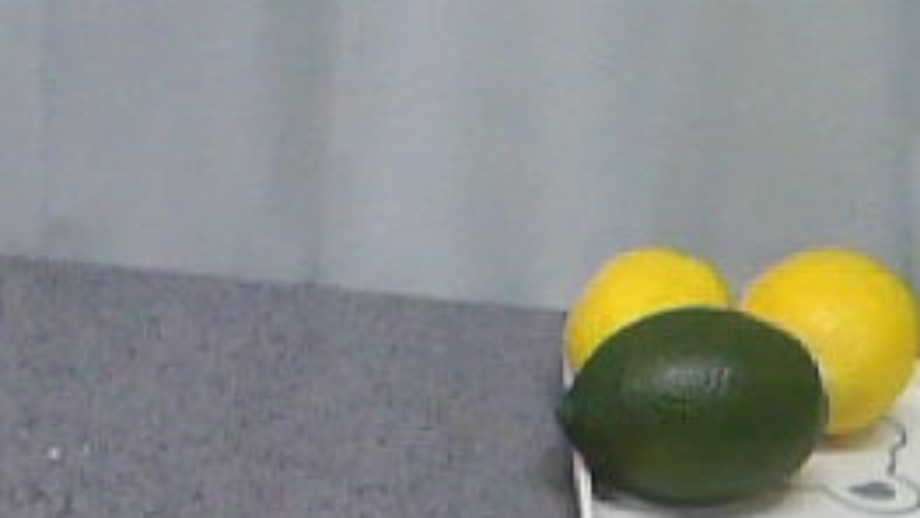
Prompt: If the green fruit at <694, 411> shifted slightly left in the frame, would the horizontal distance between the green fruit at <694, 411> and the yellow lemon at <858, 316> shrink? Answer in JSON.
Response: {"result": "no"}

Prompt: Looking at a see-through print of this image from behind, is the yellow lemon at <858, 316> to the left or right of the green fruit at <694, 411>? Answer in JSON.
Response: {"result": "left"}

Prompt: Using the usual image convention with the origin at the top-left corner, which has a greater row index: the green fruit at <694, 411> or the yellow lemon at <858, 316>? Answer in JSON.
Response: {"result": "the green fruit"}

